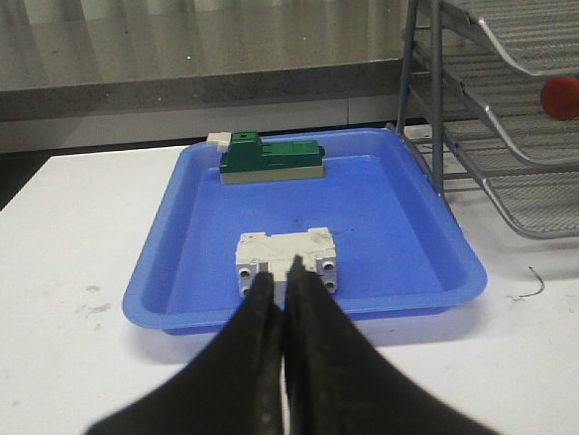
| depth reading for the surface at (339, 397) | 68 mm |
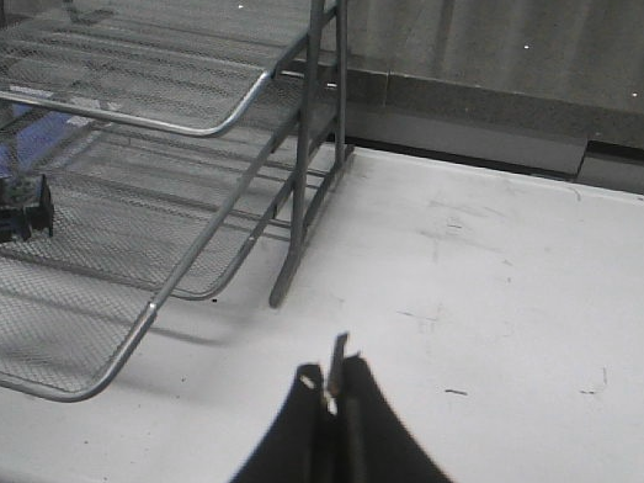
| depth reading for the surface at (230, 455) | 378 mm |
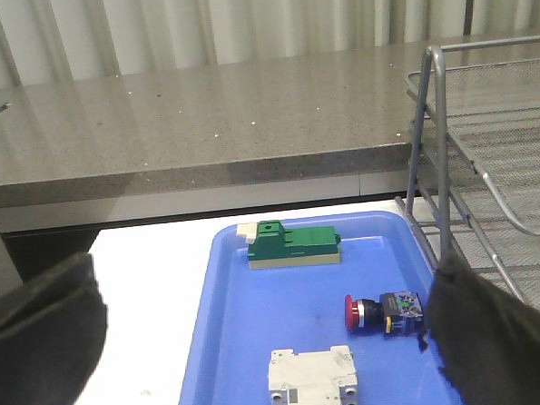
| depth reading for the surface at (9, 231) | 725 mm |
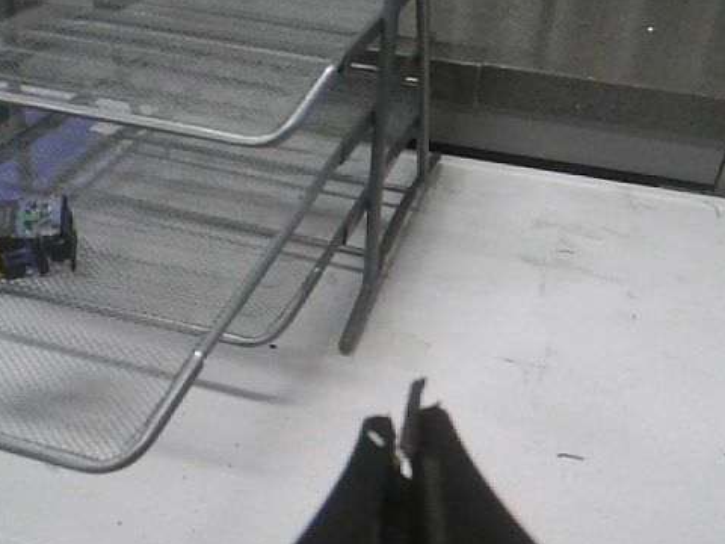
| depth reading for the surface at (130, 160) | 652 mm |
